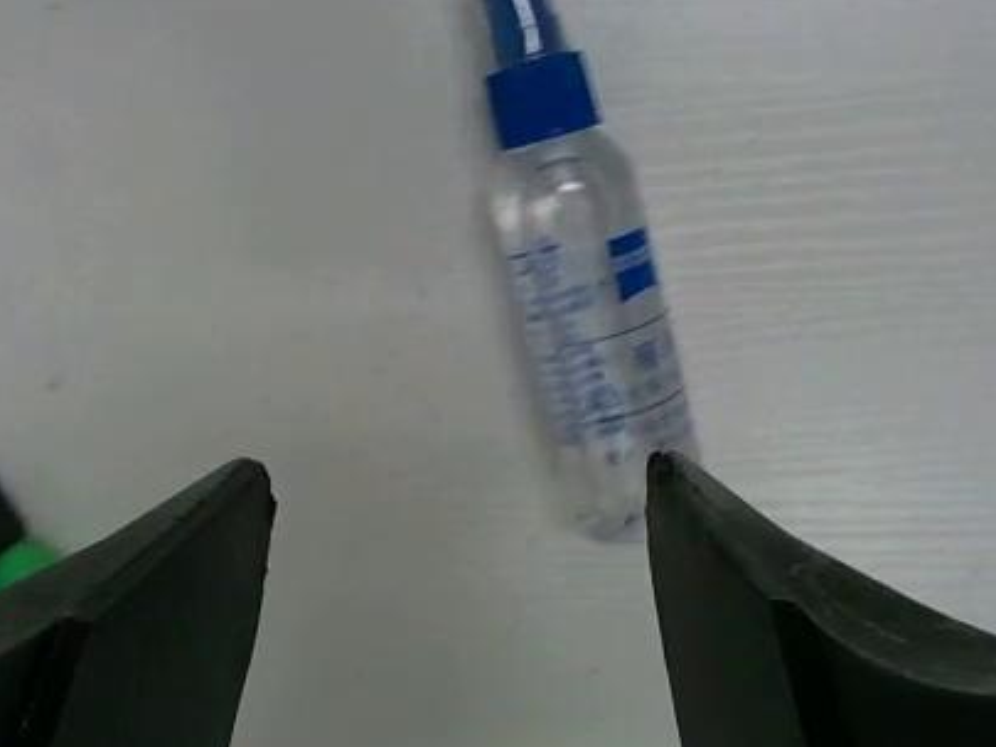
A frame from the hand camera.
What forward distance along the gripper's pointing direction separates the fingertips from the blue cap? 9.1 centimetres
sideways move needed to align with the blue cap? 1.6 centimetres right
